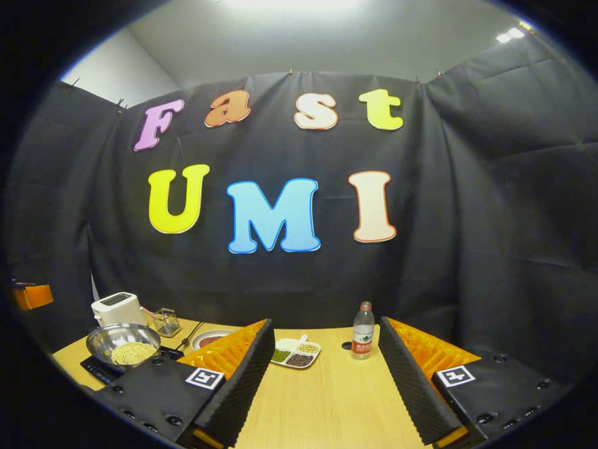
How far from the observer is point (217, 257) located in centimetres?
82.1

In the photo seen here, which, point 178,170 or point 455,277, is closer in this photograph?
point 455,277

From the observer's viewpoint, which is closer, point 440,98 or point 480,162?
point 480,162

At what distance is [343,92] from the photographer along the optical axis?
0.810 meters

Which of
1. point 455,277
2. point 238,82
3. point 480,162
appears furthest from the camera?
point 238,82

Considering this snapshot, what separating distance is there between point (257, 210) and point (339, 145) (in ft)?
1.433

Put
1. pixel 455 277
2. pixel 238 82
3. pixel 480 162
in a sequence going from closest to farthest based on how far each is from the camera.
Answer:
1. pixel 480 162
2. pixel 455 277
3. pixel 238 82

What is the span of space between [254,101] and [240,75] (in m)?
0.253

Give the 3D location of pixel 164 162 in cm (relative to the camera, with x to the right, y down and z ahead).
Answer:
(-62.6, -32.1, 82.5)

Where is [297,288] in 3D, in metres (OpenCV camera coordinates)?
(-0.008, 0.281, 0.811)

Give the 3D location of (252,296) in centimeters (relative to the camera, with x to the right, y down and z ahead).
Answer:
(-19.2, 32.1, 81.7)

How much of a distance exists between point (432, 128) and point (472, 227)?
53.6 centimetres

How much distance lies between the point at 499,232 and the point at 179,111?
1.446m

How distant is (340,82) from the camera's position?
2.656 ft

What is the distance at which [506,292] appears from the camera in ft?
1.305

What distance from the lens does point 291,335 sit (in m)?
0.710

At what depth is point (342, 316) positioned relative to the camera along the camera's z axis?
0.795m

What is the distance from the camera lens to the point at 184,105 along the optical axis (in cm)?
82.6

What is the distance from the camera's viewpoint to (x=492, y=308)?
43.2cm

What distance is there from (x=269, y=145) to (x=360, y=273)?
675 mm

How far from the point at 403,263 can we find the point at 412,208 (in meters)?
0.259

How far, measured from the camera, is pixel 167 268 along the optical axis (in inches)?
32.46
